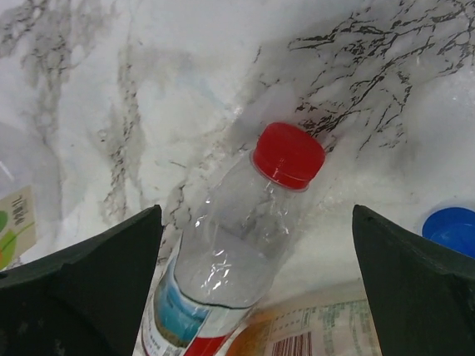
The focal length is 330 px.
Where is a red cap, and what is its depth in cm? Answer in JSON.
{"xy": [289, 155], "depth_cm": 14.5}
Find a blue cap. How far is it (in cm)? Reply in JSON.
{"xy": [457, 229], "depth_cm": 16.0}
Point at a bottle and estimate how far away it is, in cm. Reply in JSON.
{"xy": [222, 269], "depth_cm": 16.1}
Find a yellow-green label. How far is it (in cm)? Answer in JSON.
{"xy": [17, 216], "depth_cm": 20.1}
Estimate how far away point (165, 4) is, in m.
0.157
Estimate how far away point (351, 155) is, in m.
0.167
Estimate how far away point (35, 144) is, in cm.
22.1
